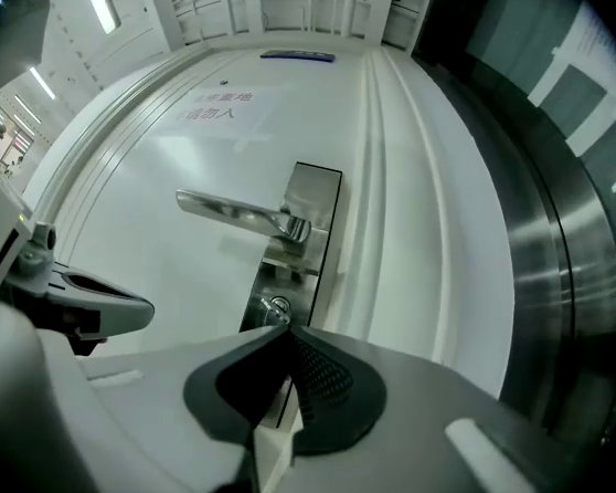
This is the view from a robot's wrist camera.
I'm trying to tell which is farther from the camera, pixel (354, 208) or pixel (300, 92). Tell me briefly. Answer: Pixel (300, 92).
From this vantage point, how far off is pixel (416, 207)? Tell me briefly. Answer: About 161 millimetres.
Depth check: is pixel (339, 145) in front of pixel (236, 247) from the camera's point of view? Answer: No.
Estimate how far from the lens pixel (274, 273) is. Answer in a sentence. Answer: The camera is 165 millimetres from pixel (274, 273).
